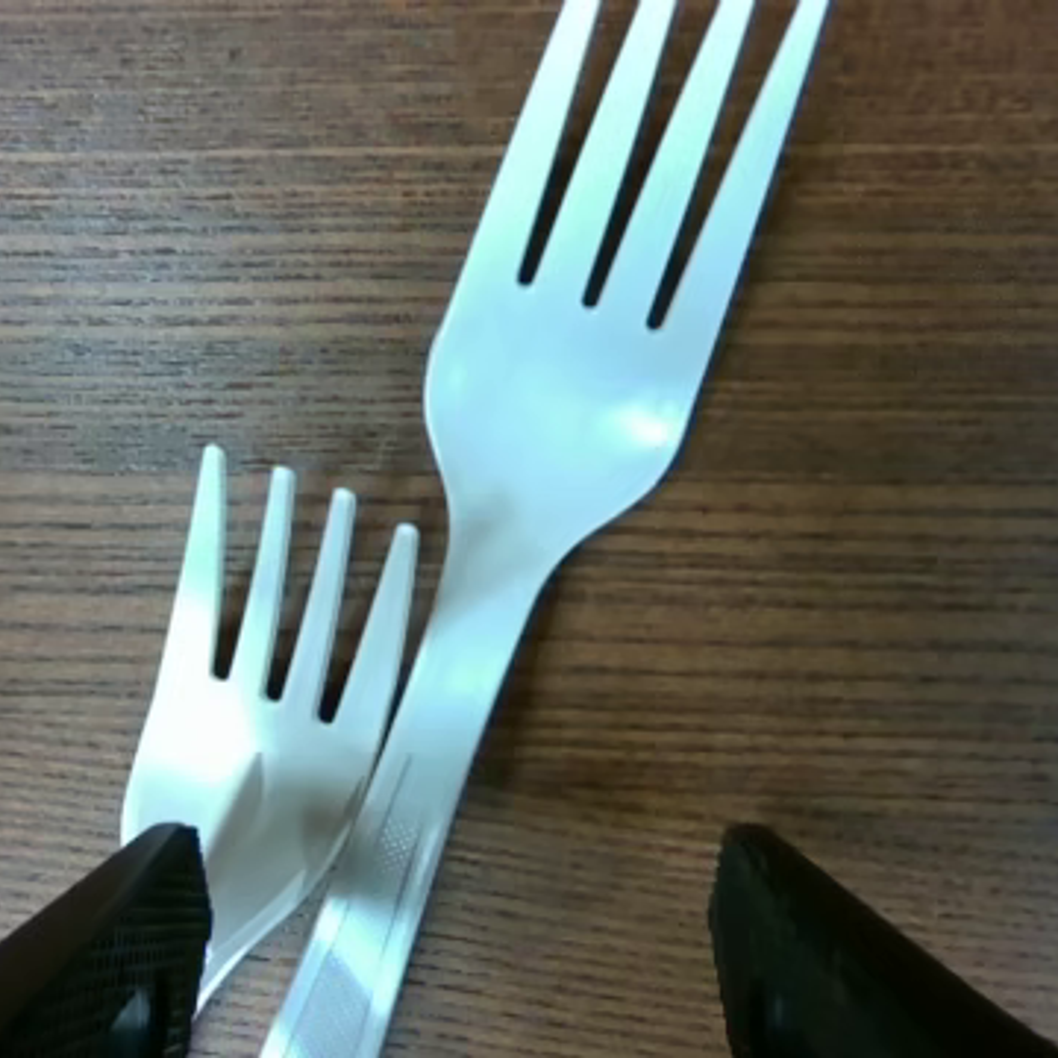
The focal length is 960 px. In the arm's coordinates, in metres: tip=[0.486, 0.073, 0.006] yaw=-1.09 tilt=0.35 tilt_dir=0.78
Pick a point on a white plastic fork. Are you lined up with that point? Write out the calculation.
White plastic fork: at (248, 774)
Going straight down, the gripper lands at: (476, 806)
Gap right in the image ~ -0.028 m
Gap up in the image ~ 0.003 m
Image right, in the arm's axes = (cos(yaw), sin(yaw)) = (cos(-1.09), sin(-1.09)) = (0.462, -0.887)
Image up, in the arm's axes = (-sin(yaw), cos(yaw)) = (0.887, 0.462)
Move = gap right * image right + gap up * image up = -0.028 * (0.462, -0.887) + 0.003 * (0.887, 0.462) = (-0.010, 0.026) m
New position = tip + move = (0.486, 0.073) + (-0.010, 0.026) = (0.476, 0.099) m
Distance to move = sqrt((-0.010)**2 + 0.026**2) = 0.028 m
Lined up (within 0.02 m)? 0.028 >= 0.02, so no
